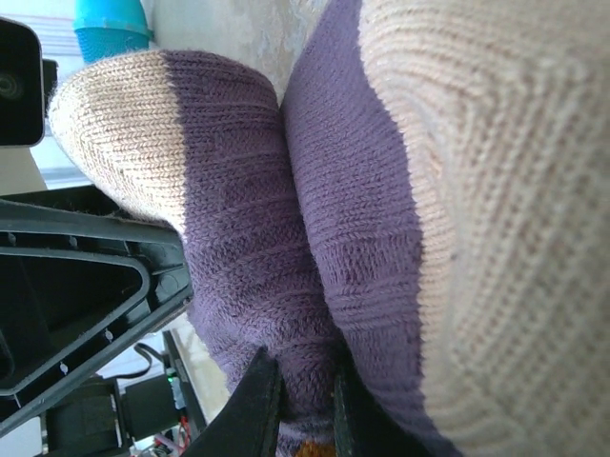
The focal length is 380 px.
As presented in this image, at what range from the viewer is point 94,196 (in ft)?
0.473

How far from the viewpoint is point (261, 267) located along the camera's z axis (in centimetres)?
7.7

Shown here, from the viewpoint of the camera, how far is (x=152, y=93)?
3.09 inches

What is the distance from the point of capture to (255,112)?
0.274ft

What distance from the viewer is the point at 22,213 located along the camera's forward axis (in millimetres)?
83

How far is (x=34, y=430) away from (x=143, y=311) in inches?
15.69

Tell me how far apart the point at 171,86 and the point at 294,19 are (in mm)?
42

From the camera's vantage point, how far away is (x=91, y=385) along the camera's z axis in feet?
1.346

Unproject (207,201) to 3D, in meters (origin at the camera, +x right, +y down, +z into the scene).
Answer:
(-0.020, -0.005, 0.077)

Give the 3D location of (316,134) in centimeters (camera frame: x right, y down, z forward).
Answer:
(0.3, -1.8, 7.4)

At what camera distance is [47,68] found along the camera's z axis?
14.1 centimetres

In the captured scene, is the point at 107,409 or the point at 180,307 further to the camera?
the point at 107,409

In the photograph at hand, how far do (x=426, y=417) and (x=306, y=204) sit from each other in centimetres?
4.2

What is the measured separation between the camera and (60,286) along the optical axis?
0.118 metres

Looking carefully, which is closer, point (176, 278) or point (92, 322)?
point (176, 278)

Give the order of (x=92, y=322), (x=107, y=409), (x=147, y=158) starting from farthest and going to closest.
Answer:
(x=107, y=409), (x=92, y=322), (x=147, y=158)

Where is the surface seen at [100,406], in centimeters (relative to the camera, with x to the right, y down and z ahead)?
(-22.2, 19.7, 40.8)

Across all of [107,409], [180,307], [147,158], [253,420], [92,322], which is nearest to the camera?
[253,420]

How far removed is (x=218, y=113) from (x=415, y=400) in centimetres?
6.4

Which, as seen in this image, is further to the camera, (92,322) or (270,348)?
(92,322)

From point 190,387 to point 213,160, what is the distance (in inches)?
16.06

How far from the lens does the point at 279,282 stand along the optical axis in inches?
3.02

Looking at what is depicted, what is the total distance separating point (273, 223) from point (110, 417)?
1.444ft
